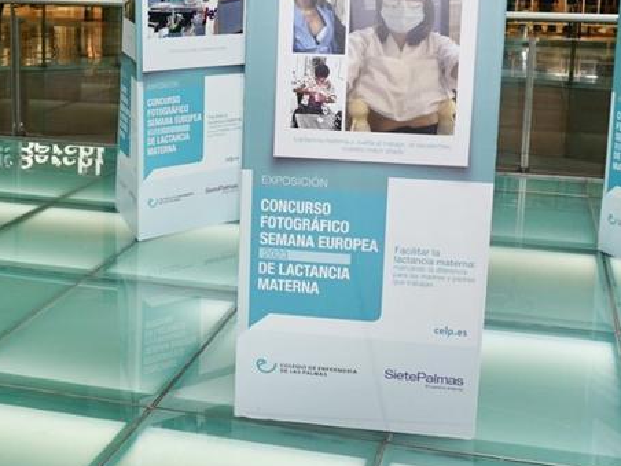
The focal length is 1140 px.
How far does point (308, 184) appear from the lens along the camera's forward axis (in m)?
4.00

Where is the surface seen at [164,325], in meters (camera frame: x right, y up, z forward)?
(-0.67, -0.42, 5.16)

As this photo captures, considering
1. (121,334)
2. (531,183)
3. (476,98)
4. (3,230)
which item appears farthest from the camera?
(531,183)

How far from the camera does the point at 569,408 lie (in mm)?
4492

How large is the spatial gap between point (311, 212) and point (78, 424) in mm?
1126

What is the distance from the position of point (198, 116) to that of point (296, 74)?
292cm

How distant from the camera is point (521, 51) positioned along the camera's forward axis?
8740 millimetres

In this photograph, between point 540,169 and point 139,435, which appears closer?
point 139,435

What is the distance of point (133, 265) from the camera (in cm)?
605

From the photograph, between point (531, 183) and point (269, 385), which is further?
point (531, 183)

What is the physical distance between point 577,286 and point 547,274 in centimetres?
23

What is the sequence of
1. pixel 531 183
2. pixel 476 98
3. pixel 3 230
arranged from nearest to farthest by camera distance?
pixel 476 98 < pixel 3 230 < pixel 531 183

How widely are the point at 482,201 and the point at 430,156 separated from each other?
235 mm

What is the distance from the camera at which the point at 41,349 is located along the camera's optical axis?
4.75 metres

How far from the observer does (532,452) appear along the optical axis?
13.4ft

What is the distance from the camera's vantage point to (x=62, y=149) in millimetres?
9347

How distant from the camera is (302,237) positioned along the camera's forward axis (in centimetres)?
403

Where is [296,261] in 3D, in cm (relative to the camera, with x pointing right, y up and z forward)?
(-6, -10, 406)

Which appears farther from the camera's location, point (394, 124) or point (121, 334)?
point (121, 334)

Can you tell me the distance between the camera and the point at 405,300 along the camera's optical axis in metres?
4.05

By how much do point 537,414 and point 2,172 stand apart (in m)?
5.11

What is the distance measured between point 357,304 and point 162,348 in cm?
114

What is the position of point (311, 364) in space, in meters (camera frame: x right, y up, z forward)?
(0.00, -0.47, 4.15)
